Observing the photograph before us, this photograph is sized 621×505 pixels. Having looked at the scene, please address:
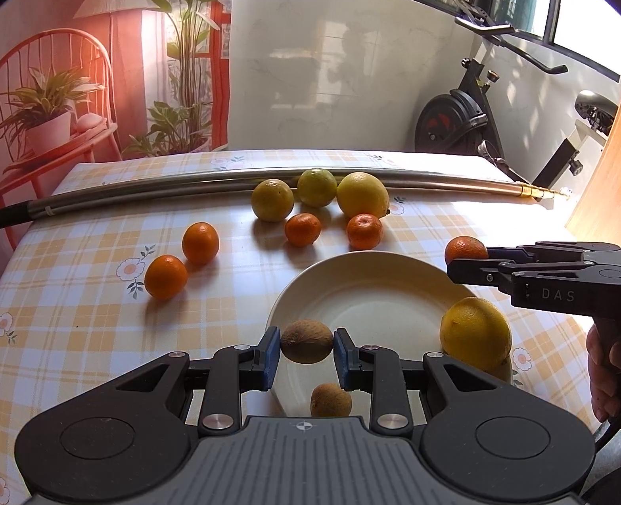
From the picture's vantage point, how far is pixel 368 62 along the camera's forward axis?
4.049 feet

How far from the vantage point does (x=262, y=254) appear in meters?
0.287

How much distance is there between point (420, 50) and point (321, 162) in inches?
51.42

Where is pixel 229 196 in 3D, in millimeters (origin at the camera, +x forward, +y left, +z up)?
(355, 101, 70)

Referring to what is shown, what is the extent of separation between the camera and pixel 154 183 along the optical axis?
0.324 metres

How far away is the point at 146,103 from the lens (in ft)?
2.430

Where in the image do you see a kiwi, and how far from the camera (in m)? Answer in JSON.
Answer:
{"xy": [307, 341], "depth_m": 0.140}

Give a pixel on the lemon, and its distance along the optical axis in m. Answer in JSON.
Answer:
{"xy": [475, 333], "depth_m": 0.184}

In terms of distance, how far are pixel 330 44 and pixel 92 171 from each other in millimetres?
1212

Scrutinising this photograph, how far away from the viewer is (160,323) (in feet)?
0.701

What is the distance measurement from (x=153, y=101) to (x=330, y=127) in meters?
0.927

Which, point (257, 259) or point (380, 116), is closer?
point (257, 259)

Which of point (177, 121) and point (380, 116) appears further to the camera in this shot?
point (380, 116)

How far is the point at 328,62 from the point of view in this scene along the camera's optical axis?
1.204 m

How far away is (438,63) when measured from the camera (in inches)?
49.68

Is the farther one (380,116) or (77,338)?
(380,116)

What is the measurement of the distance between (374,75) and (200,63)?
0.876 meters

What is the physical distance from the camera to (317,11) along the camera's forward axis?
1008 millimetres

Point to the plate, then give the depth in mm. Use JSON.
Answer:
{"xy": [374, 285], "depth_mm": 263}

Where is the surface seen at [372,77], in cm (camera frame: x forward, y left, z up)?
(129.2, -31.6, 88.6)
